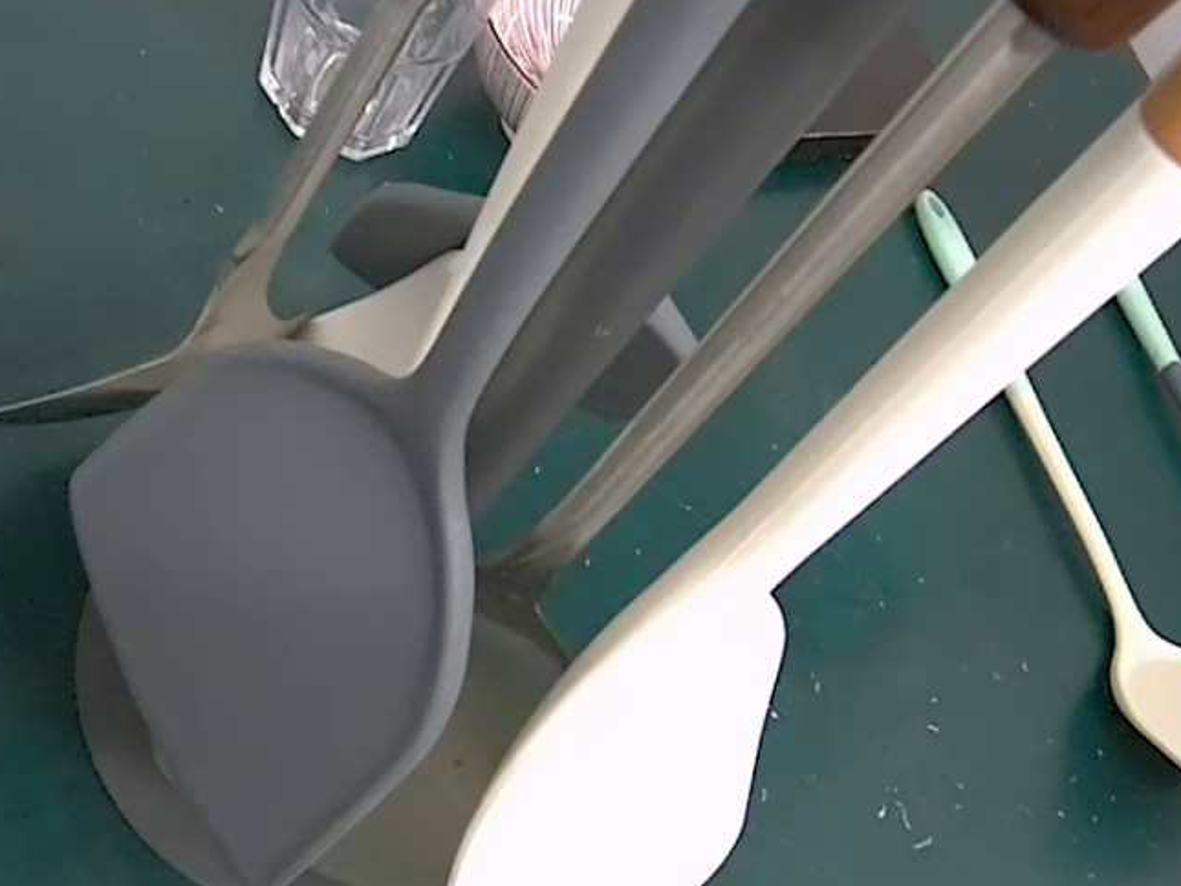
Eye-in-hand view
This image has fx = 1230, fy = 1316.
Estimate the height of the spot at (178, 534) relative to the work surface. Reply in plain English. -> Relative to the work surface, the height of the spot at (178, 534) is 11.9 centimetres.
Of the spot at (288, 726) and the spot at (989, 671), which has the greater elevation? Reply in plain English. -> Of the spot at (288, 726) and the spot at (989, 671), the spot at (288, 726) is higher.
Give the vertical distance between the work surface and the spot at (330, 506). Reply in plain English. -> The spot at (330, 506) is 15.4 centimetres above the work surface.
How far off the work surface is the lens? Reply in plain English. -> The lens's height over the work surface is 34.7 centimetres.
